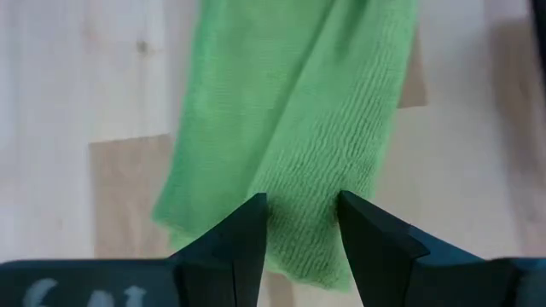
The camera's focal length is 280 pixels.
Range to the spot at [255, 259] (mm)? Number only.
79
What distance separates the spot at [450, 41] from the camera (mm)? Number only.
134
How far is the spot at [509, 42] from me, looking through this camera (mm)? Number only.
132
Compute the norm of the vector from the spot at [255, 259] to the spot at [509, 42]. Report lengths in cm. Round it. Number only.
15
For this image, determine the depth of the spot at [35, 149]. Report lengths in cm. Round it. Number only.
15
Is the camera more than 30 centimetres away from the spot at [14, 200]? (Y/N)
N.
